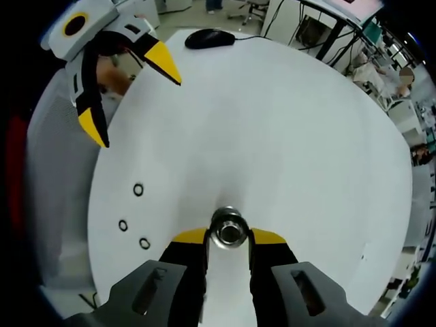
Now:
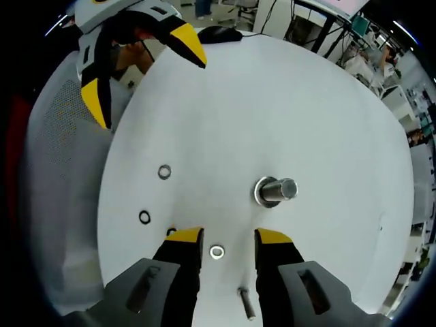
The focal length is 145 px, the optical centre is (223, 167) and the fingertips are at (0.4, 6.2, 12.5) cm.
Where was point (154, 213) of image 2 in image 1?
[131, 222]
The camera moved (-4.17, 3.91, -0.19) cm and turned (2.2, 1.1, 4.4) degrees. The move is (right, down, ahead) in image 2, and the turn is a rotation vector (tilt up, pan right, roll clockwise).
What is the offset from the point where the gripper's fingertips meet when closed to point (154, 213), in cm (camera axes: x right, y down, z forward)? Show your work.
In image 1: (131, 222)
Lens distortion: too large to triangulate
Depth ≈ 16.2 cm
Right of the camera ≈ -8.6 cm
Down from the camera ≈ 5.9 cm
From the fingertips = (right, down, depth) − fingertips = (-8.6, 5.9, 16.2) − (0.4, 6.2, 12.5) = (-9.0, -0.3, 3.7) cm
If I closed now, would that point be between the fingertips? no
